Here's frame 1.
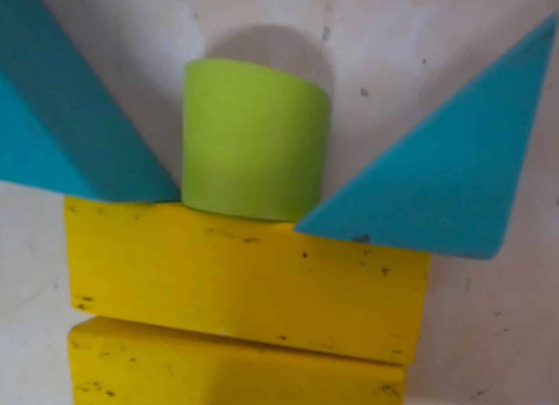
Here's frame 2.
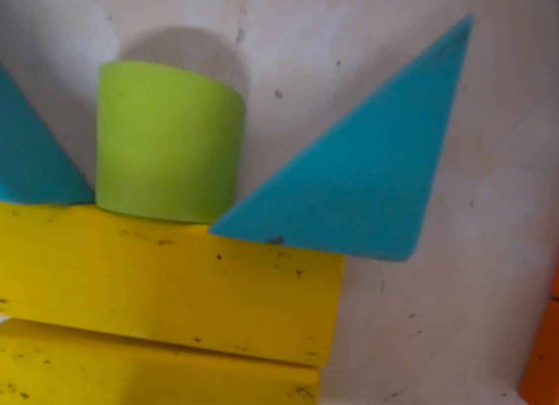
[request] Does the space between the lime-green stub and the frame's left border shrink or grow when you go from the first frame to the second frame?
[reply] shrink
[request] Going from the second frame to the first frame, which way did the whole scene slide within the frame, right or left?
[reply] right
